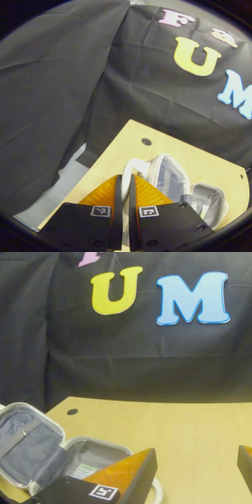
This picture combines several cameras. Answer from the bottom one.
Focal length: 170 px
Does the spot at column 90, row 369 or the spot at column 138, row 436 sit farther from the camera? spot at column 90, row 369
Where along the depth axis is the table at column 199, row 431, counting from the camera in inches? Number only. 17.0
The spot at column 234, row 417 or the spot at column 155, row 270: which one is farther away from the camera? spot at column 155, row 270
